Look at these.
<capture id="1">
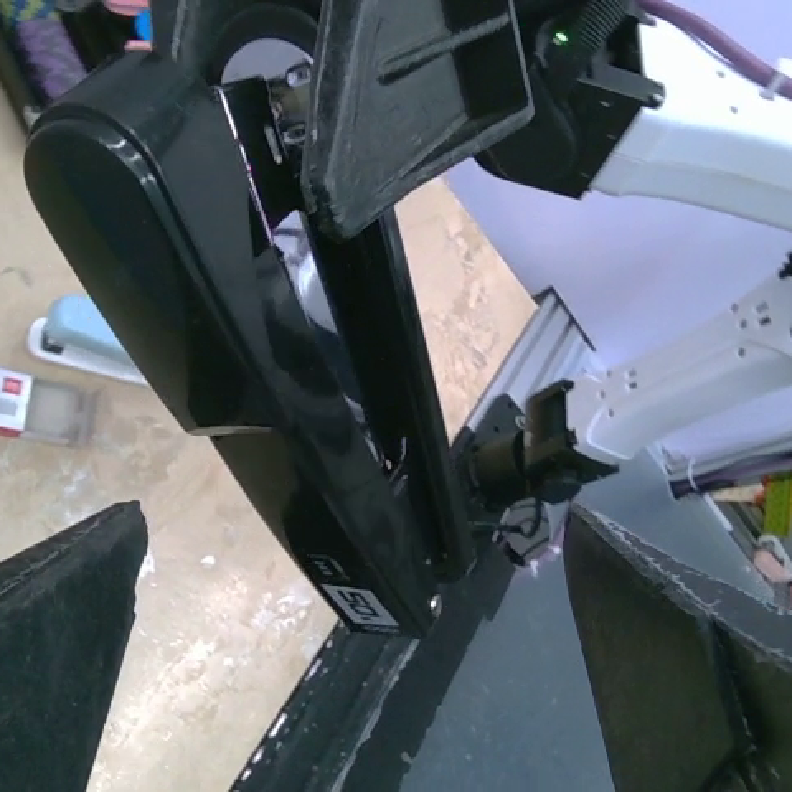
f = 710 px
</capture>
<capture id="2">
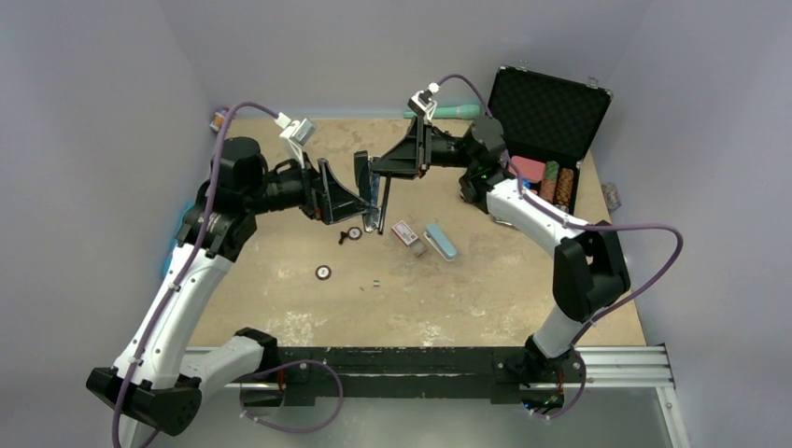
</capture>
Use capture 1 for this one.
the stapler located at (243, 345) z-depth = 12.0 cm
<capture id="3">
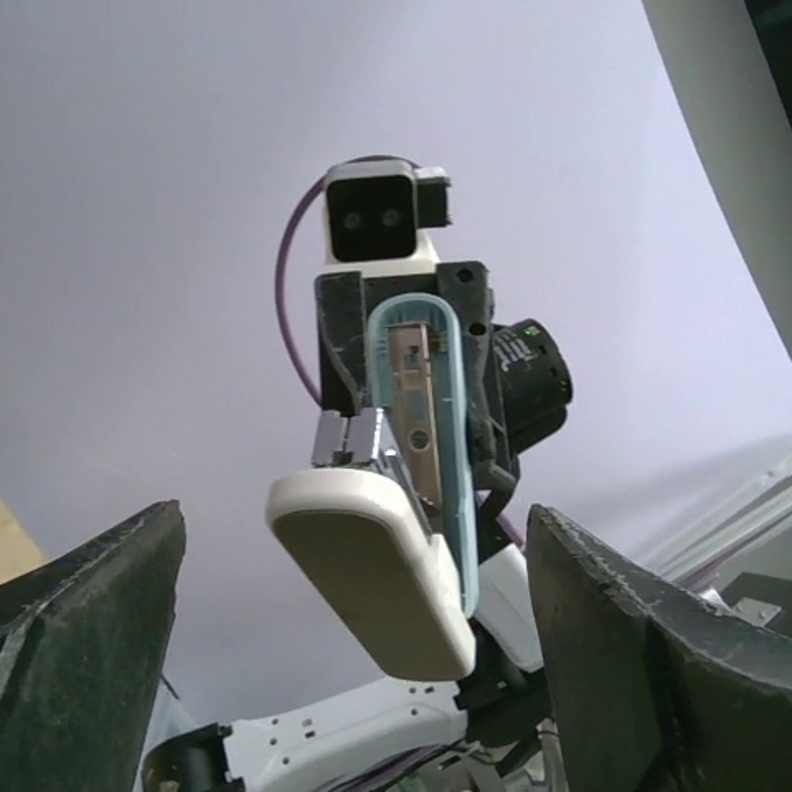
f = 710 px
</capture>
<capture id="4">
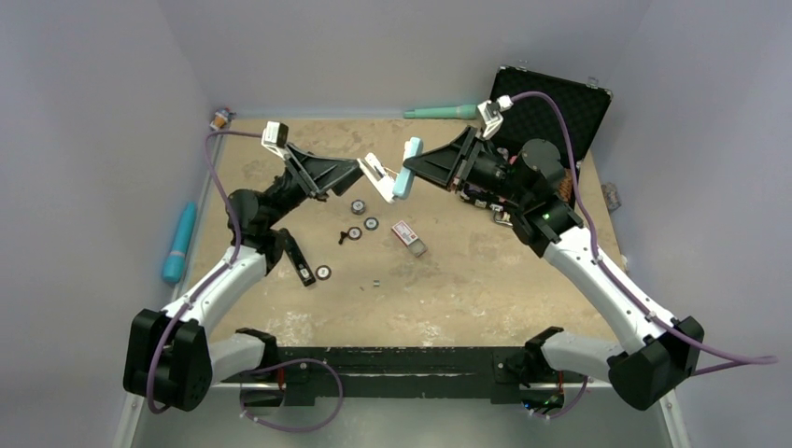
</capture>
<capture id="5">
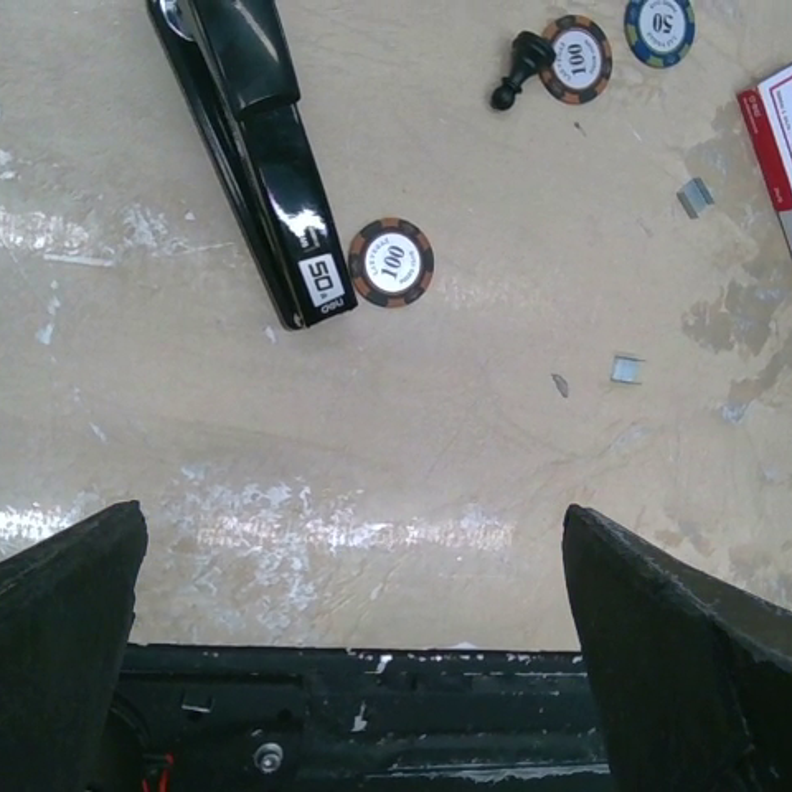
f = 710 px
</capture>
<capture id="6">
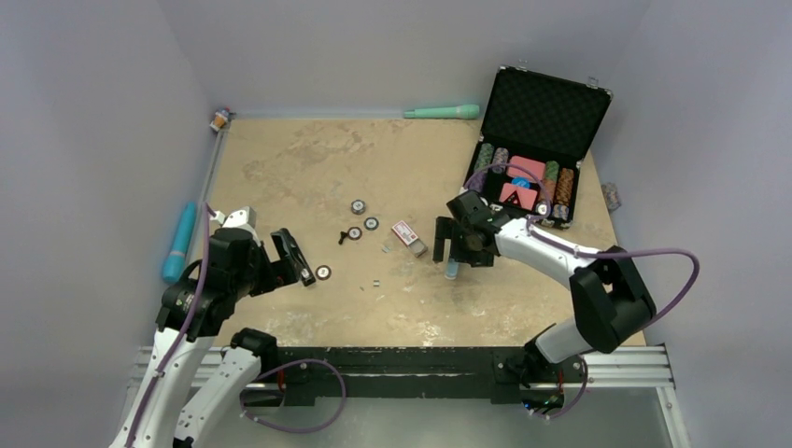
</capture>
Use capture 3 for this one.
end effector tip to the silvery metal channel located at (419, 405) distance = 7.7 cm
